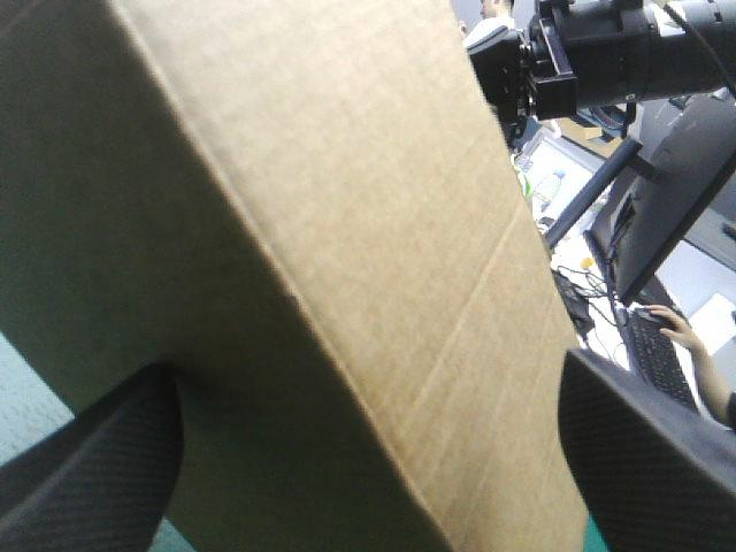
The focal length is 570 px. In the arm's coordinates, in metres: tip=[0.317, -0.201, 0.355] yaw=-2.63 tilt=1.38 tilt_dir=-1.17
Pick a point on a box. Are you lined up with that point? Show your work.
Box: pixel (261, 196)
Where the gripper would land if lowered vertically: (370, 396)
Error right in the image ≈ -0.040 m
Error up in the image ≈ 0.000 m
Image right, in the arm's axes = (cos(yaw), sin(yaw)) = (cos(-2.63), sin(-2.63)) = (-0.872, -0.490)
Image up, in the arm's axes = (-sin(yaw), cos(yaw)) = (0.490, -0.872)
Move = error right × image right + error up × image up = -0.040 × (-0.872, -0.490) + 0.000 × (0.490, -0.872) = (0.035, 0.020) m
Goal = tip + move = (0.317, -0.201) + (0.035, 0.020) = (0.352, -0.181) m
Length of the move = √(0.035² + 0.020²) = 0.040 m
Lined up (within 0.02 m)? 0.040 ≥ 0.02, so no
